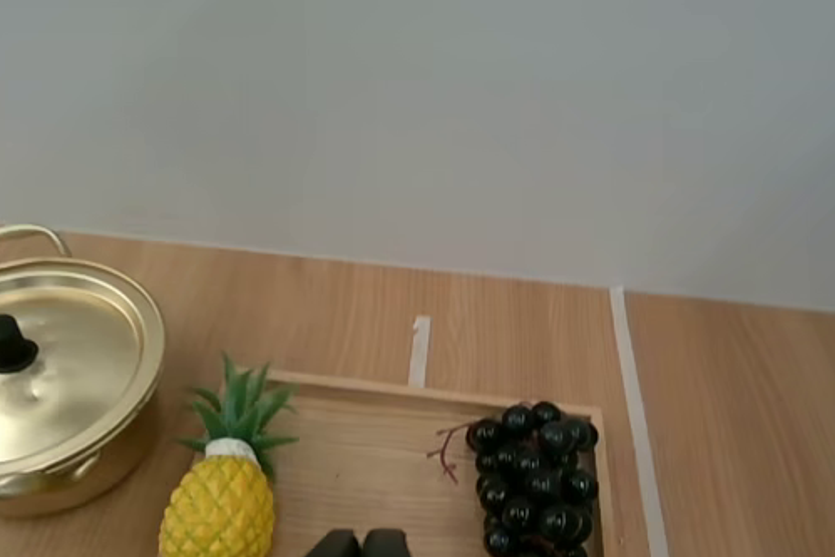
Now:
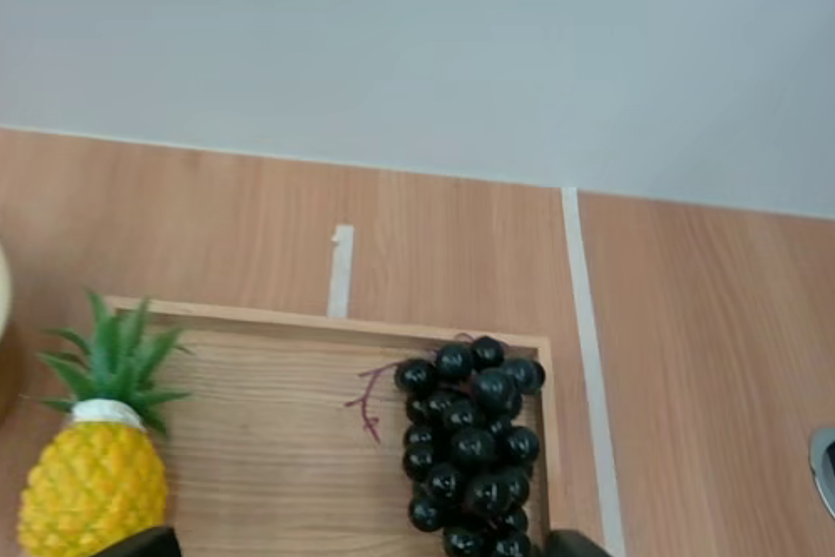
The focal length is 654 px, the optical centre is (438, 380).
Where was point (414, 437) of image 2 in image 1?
[485, 482]
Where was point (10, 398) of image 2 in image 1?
[148, 445]
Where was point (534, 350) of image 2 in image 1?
[587, 417]
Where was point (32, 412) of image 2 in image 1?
[164, 458]
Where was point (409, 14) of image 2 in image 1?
[482, 148]
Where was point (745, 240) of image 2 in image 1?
[778, 332]
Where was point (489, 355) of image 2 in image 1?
[548, 416]
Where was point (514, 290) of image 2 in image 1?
[569, 371]
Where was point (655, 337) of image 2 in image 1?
[697, 412]
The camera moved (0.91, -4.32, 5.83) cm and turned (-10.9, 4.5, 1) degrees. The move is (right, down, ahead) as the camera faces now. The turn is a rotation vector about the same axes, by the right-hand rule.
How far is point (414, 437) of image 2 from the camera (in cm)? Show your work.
Same point in image 1: (485, 482)
Lens distortion: small
Without the rotation = (485, 482) rotated by (10.9, -4.5, -1) degrees = (434, 356)
Disparity in y = 356 - 437 = -81 px
Pixels from centre = 356 - 380 = -24 px
Depth = (focal length × move down - pixels from centre × move ahead) / disparity = (654 × (-4.32) - (-24) × 5.83) / (-81) = (-2825.28 - (-139.92)) / (-81) = -2685.36 / (-81) = 33.2 cm
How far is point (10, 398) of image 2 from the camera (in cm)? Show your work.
Same point in image 1: (148, 445)
Lens distortion: small
Without the rotation = (148, 445) rotated by (10.9, -4.5, -1) degrees = (85, 326)
Disparity in x = 85 - 10 = 75 px
Pixels from centre = 85 - 438 = -353 px
Depth = (focal length × move right - pixels from centre × move ahead) / disparity = (654 × 0.91 - (-353) × 5.83) / 75 = (595.14 - (-2057.99)) / 75 = 2653.13 / 75 = 35.4 cm
